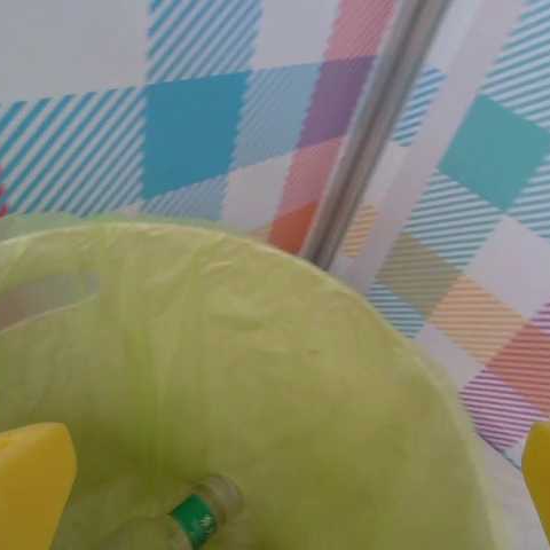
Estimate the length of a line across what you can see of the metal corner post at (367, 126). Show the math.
Physical span ≈ 4.5 cm
Edge pixels: (354, 120), (390, 136)
Apparent span = √((390 − 354)² + (136 − 120)²) = 39 px
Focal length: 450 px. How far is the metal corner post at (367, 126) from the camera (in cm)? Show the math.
Depth = focal length × physical span ÷ apparent span = 450 × 4.5 ÷ 39 = 51.9 cm
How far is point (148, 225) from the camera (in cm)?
23.5
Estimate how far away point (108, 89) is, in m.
0.25
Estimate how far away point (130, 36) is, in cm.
23.9
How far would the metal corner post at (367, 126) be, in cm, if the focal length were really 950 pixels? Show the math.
Depth = focal length × physical span ÷ apparent span = 950 × 4.5 ÷ 39 = 109.6 cm
